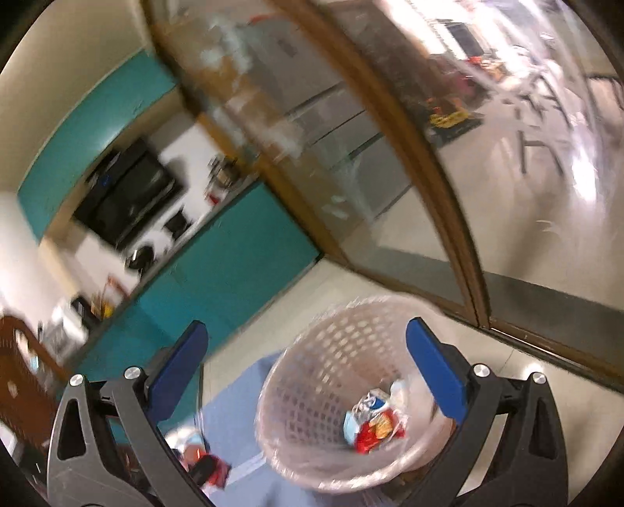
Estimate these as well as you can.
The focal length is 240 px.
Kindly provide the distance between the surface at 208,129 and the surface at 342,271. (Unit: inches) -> Approximately 65.4in.
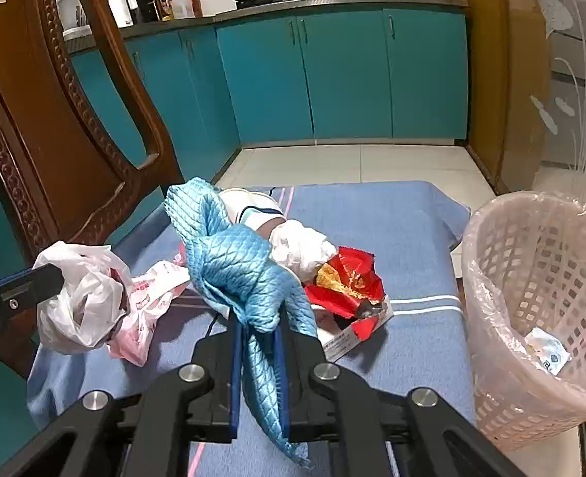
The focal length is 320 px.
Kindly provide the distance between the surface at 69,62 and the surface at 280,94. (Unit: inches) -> Approximately 53.8in.
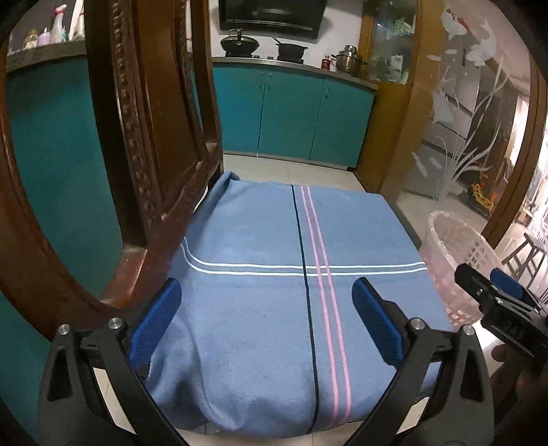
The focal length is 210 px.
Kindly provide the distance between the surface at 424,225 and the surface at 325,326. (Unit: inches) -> Approximately 37.4in.
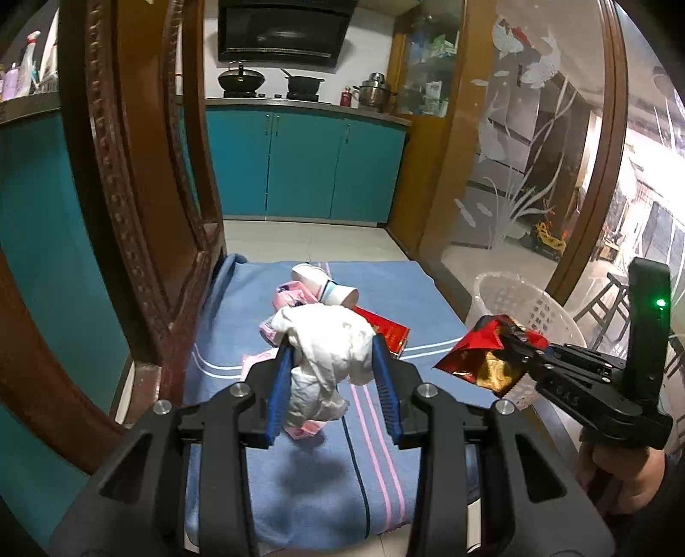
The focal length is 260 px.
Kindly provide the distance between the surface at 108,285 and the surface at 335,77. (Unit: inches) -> Approximately 82.7in.
